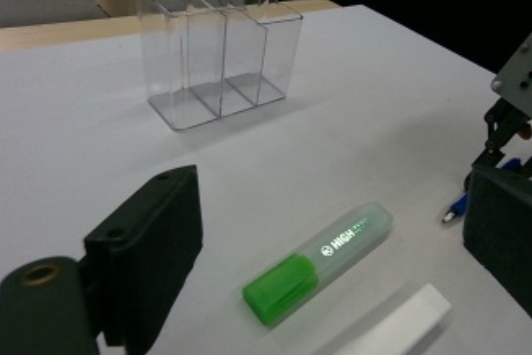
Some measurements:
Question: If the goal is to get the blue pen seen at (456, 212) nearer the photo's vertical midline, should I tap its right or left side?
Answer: right

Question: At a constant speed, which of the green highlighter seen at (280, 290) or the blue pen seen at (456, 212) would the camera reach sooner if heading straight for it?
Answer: the green highlighter

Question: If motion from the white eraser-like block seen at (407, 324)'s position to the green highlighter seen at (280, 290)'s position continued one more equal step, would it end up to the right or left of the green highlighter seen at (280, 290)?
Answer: left

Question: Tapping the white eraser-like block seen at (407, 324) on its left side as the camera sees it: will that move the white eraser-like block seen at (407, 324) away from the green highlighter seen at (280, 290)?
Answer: yes

